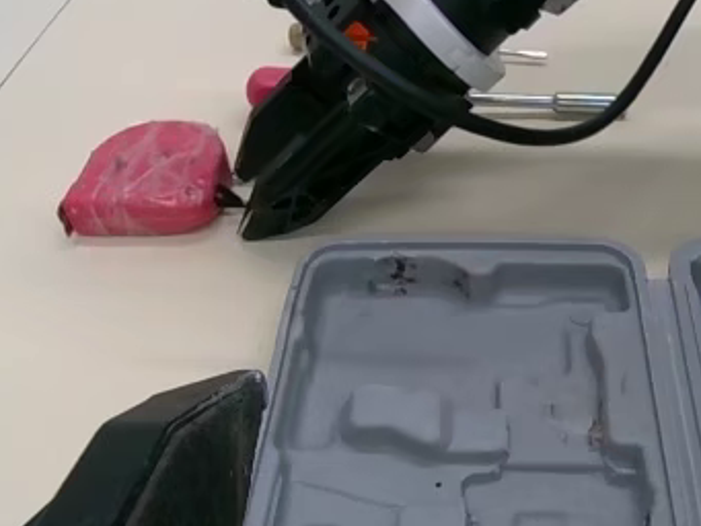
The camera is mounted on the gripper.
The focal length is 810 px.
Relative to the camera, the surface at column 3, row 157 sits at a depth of 40.2 centimetres.
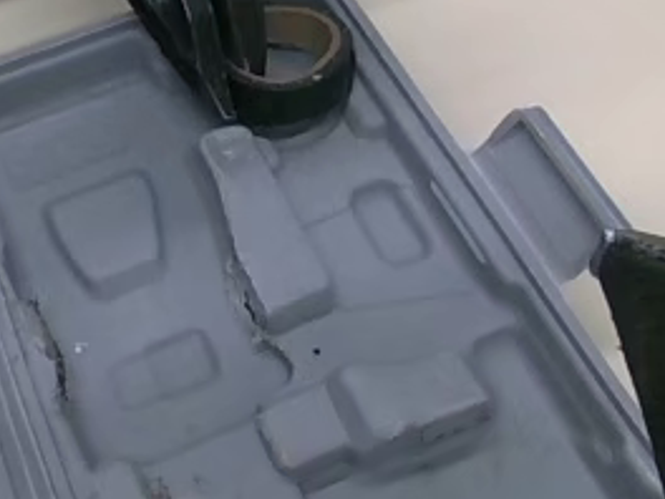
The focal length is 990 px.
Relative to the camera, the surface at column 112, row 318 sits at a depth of 23.7 centimetres.
